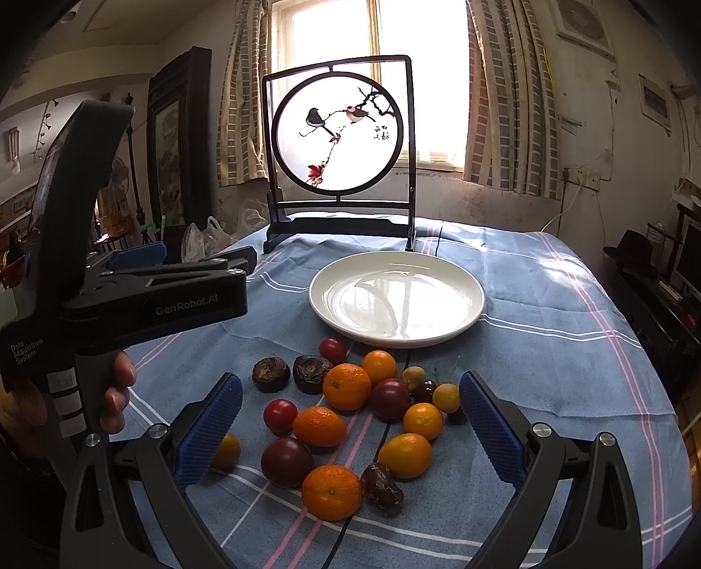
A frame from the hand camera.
the surface at (x=213, y=214) depth value - 156 cm
the empty white plate located at (x=397, y=302) observed depth - 40 cm
deeper object, the surface at (x=300, y=116) vs the surface at (x=423, y=183) - the surface at (x=423, y=183)
the surface at (x=247, y=87) distance from viewpoint - 100 cm
depth reading for the surface at (x=197, y=256) - 123 cm
the surface at (x=437, y=327) camera depth - 34 cm
camera depth of the surface at (x=339, y=479) - 16 cm
